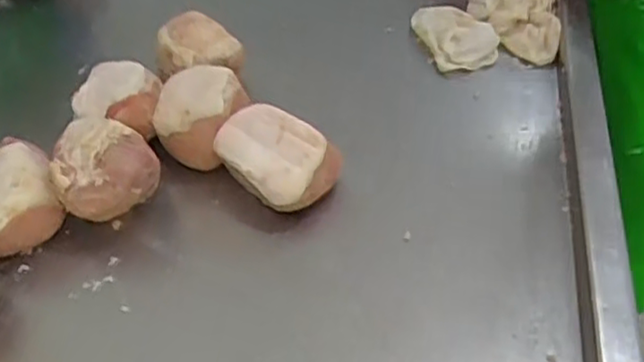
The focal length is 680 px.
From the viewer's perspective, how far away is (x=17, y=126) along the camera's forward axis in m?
1.065

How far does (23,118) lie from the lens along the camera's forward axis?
1.071m

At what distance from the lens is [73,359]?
0.719m

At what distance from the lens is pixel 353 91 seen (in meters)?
1.102

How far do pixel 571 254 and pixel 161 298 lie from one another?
1.465 ft

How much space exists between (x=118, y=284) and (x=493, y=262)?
0.418 metres

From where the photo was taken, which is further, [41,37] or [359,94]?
[41,37]

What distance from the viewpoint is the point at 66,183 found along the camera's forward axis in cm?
78.3

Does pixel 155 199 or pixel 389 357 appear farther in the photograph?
pixel 155 199

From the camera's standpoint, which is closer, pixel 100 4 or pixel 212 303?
pixel 212 303

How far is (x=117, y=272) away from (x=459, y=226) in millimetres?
396

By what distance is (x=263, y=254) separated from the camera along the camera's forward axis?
803 millimetres

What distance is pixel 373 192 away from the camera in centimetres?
81.3

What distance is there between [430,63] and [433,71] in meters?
0.018

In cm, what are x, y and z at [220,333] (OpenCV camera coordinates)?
(-10.5, 15.8, 69.7)

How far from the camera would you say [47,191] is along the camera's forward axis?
79.9 cm

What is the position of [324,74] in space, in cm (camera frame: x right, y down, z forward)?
(0.4, -18.2, 116.8)

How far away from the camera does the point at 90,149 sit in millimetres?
798

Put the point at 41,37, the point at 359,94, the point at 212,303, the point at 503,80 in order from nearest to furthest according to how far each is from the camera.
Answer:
the point at 212,303
the point at 503,80
the point at 359,94
the point at 41,37

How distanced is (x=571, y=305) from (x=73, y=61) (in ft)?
2.997

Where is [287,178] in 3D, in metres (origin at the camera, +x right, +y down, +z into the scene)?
(-0.041, -0.003, 0.792)

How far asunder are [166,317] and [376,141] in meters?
0.536

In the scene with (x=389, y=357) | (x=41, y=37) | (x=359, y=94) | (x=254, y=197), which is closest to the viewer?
(x=389, y=357)
